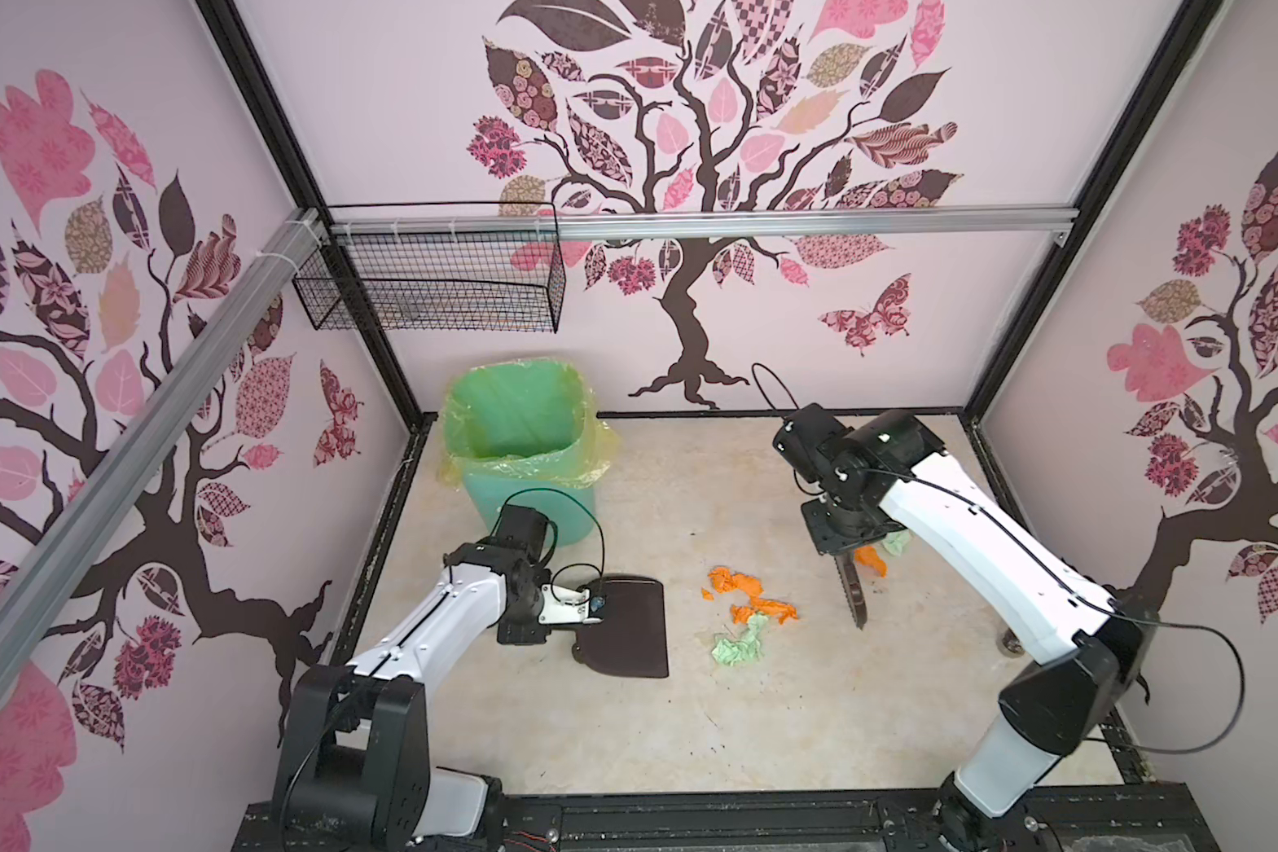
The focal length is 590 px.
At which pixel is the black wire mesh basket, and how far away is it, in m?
(387, 266), 0.952 m
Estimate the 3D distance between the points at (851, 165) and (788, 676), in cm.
78.2
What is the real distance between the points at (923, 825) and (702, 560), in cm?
47.5
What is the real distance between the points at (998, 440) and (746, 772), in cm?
85.3
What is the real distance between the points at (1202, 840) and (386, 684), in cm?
99.3
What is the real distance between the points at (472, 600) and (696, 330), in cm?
72.6
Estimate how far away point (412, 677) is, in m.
0.461
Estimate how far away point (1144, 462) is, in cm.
84.0
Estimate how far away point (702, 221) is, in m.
0.953
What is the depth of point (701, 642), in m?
0.925
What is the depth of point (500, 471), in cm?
81.3
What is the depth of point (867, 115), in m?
0.834
